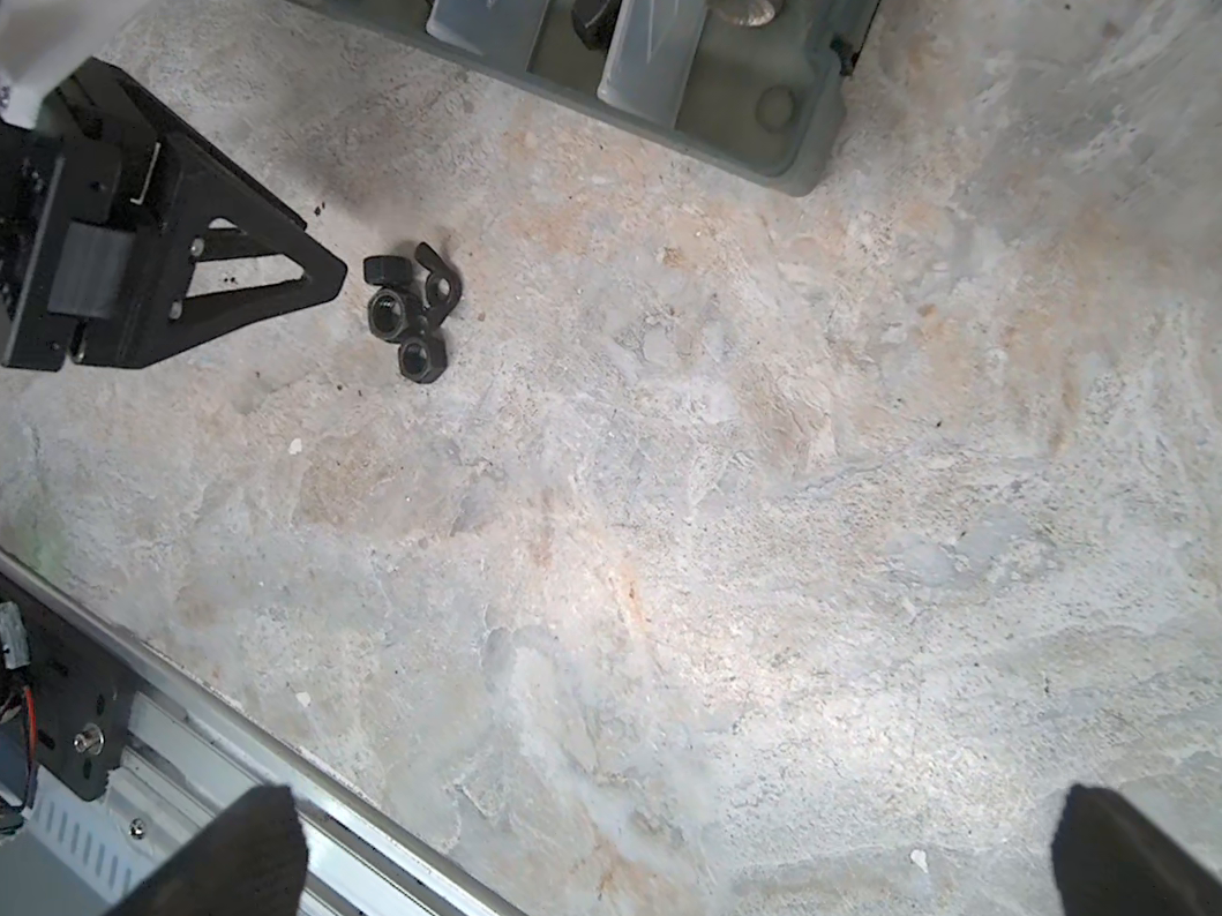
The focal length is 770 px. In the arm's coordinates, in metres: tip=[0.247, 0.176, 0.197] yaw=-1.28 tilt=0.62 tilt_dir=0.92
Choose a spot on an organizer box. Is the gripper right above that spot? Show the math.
Organizer box: pixel (814, 147)
Where the gripper would land: (874, 556)
Gap right in the image ≈ -0.012 m
Gap up in the image ≈ 0.123 m
Image right, in the arm's axes = (cos(yaw), sin(yaw)) = (cos(-1.28), sin(-1.28)) = (0.287, -0.958)
Image up, in the arm's axes = (-sin(yaw), cos(yaw)) = (0.958, 0.287)
Move = gap right × image right + gap up × image up = -0.012 × (0.287, -0.958) + 0.123 × (0.958, 0.287) = (0.114, 0.047) m
New position = tip + move = (0.247, 0.176) + (0.114, 0.047) = (0.361, 0.223) m
Length of the move = √(0.114² + 0.047²) = 0.123 m
Lined up (within 0.02 m)? 0.123 ≥ 0.02, so no
